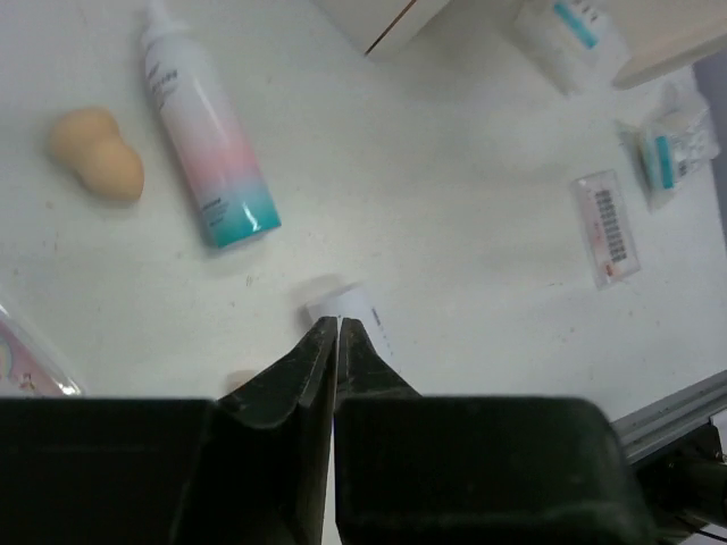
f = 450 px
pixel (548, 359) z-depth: 43.1 cm
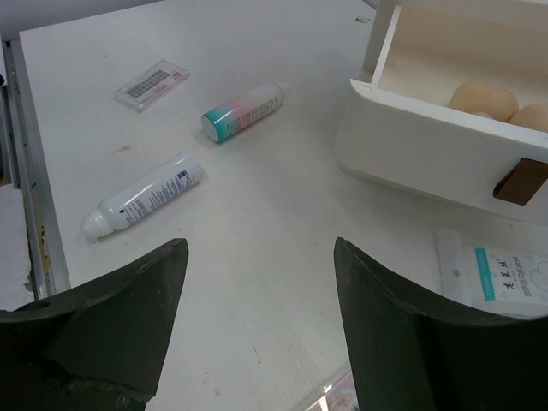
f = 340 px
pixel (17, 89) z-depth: 57.9 cm
